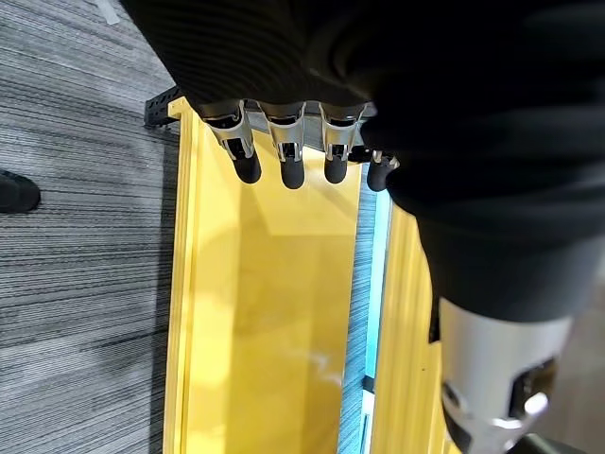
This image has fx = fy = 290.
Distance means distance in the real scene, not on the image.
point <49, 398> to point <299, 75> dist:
63.1 centimeters
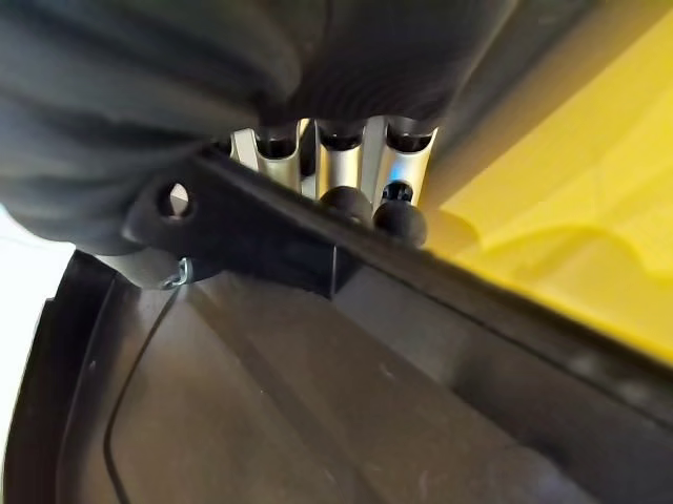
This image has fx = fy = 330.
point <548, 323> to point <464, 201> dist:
12.3 centimeters
